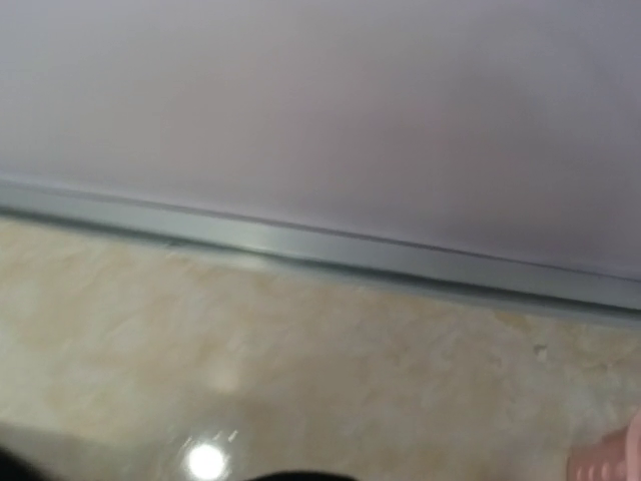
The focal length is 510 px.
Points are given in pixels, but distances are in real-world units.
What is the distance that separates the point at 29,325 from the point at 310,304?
0.18 m

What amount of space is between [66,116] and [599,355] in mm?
350

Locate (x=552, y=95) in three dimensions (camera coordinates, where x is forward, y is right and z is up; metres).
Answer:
(0.199, 0.100, 0.061)

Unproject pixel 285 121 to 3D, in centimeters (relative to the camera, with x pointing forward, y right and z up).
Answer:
(25.0, -1.5, 5.9)

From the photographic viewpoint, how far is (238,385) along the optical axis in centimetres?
28.3

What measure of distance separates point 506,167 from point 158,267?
0.709 ft

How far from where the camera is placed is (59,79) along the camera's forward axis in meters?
0.25

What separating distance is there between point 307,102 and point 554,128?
11.4cm

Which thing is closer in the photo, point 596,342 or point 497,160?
point 497,160

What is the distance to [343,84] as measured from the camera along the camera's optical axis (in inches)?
8.68

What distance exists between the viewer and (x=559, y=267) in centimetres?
31.8

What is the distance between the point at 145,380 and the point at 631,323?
1.000 feet

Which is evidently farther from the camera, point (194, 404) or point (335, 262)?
point (335, 262)

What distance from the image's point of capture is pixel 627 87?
18.5 centimetres

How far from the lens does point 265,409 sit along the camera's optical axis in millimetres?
276

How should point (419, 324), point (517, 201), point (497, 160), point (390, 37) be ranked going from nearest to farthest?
point (390, 37), point (497, 160), point (517, 201), point (419, 324)

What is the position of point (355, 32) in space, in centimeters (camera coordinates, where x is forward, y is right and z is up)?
(19.4, 1.6, 8.2)

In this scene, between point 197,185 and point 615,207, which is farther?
point 197,185

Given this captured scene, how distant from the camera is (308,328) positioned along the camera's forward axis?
29.8 centimetres

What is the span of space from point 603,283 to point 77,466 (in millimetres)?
346

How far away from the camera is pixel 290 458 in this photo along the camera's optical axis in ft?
0.86

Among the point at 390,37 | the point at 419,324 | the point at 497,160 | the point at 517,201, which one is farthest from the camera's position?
the point at 419,324

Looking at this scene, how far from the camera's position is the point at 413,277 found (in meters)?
0.32
